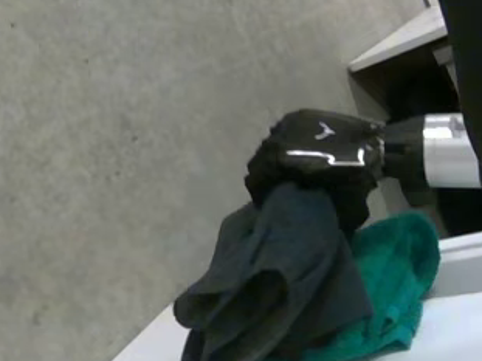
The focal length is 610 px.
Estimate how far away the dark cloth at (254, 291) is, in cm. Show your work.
Physical size ≈ 16.3 cm
Opposite edges: (190, 329), (346, 239)
Size in pixels = √((346 − 190)² + (329 − 239)²) = 180 px
Depth = focal length × physical size / size in pixels = 610 × 16.3 / 180 = 55.2 cm
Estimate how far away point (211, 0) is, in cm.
127.2
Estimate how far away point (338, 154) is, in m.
0.544
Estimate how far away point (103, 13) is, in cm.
100.4
